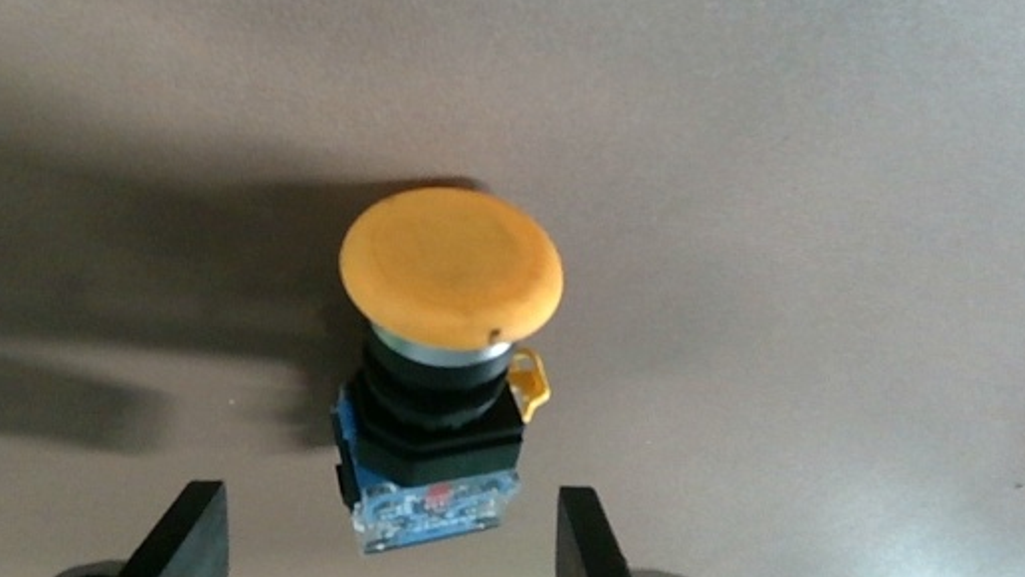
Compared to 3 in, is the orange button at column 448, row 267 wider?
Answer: nope
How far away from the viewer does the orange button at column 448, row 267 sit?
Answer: 0.127 m
